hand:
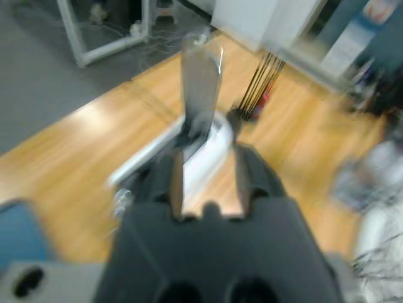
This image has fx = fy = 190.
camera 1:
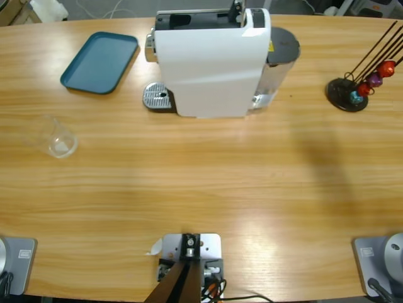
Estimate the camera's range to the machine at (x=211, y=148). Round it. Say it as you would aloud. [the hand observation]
One foot
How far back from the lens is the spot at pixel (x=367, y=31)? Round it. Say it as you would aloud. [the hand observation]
Five feet
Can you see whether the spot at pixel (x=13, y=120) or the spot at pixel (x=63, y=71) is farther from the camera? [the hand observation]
The spot at pixel (x=63, y=71)
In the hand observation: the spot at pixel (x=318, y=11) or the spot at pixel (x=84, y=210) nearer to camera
The spot at pixel (x=84, y=210)
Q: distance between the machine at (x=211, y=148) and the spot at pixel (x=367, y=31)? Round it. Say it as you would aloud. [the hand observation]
Seven feet
